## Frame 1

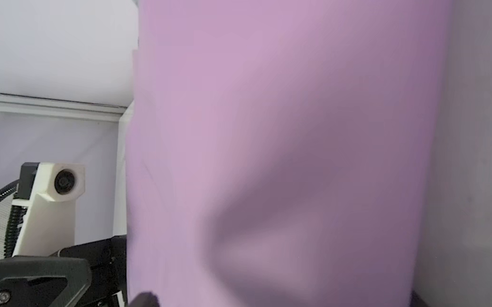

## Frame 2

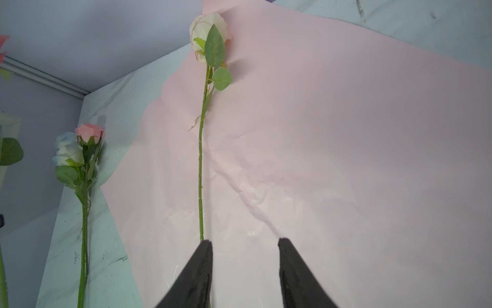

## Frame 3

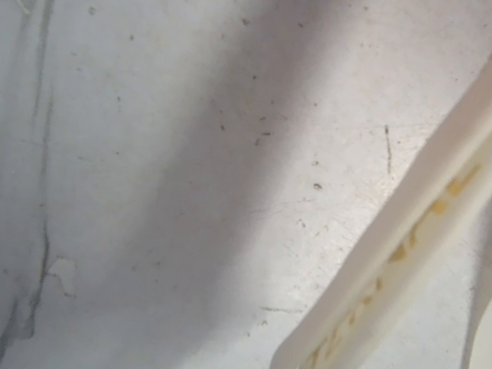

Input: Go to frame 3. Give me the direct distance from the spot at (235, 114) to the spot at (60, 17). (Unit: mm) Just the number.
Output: 45
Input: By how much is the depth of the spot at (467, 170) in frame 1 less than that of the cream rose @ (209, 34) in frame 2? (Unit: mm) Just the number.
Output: 202
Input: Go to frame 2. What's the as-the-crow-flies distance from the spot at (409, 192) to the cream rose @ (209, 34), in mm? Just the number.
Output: 327
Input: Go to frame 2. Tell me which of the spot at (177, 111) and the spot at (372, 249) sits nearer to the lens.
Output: spot at (372, 249)
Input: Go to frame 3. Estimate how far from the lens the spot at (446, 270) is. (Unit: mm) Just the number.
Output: 124
